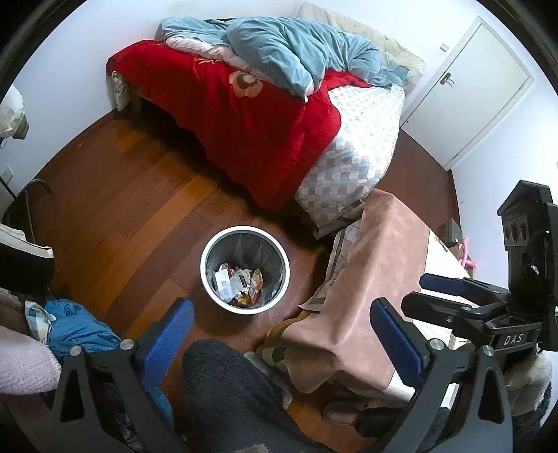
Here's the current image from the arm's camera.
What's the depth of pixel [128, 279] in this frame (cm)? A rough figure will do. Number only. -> 67
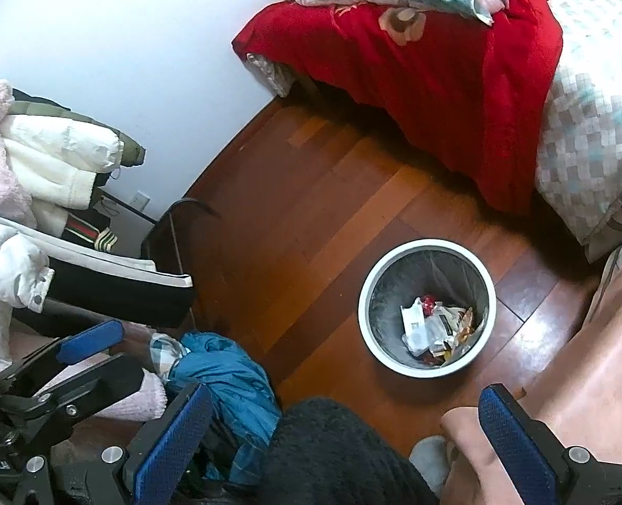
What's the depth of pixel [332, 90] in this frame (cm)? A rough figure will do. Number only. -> 141
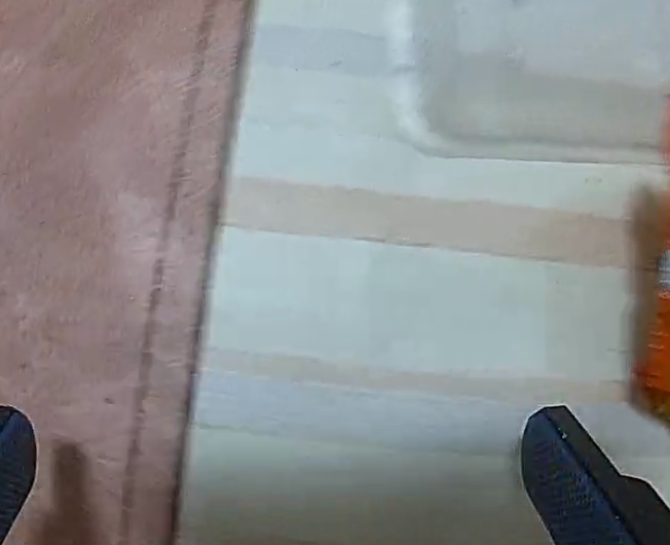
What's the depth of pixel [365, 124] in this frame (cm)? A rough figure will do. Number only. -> 15
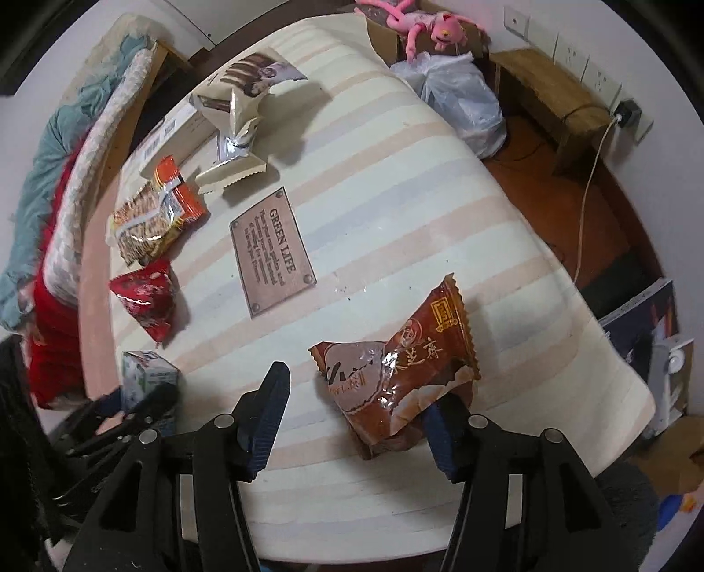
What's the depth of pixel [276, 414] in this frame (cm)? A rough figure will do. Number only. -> 9
